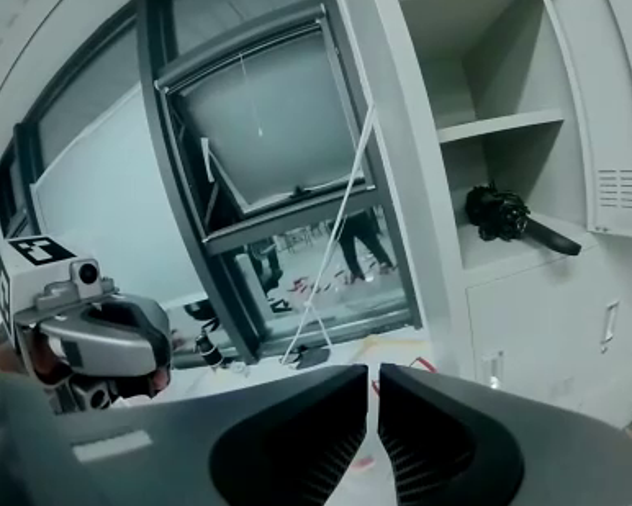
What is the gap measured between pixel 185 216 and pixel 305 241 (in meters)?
0.577

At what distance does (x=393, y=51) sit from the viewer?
255mm

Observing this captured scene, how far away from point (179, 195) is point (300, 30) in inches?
35.90

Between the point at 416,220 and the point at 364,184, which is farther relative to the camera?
the point at 364,184

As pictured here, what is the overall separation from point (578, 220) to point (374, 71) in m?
0.513

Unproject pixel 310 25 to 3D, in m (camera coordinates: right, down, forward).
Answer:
(-0.081, -0.992, 0.876)

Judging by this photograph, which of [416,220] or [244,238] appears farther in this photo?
[244,238]

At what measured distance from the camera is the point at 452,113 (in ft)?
1.938

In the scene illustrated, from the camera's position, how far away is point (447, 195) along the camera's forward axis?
0.294 meters

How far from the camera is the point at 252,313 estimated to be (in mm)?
1391

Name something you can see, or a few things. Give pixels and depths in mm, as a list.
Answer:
- umbrella (516, 220): 320 mm

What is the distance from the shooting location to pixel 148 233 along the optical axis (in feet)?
4.292

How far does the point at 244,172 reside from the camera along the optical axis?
1293 mm

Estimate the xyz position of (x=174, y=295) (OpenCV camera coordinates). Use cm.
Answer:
(-82.6, 24.2, 140.2)

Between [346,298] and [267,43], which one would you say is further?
[346,298]

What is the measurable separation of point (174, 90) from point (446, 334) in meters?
1.501

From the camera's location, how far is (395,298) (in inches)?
49.44

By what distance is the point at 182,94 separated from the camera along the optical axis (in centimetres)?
114.1
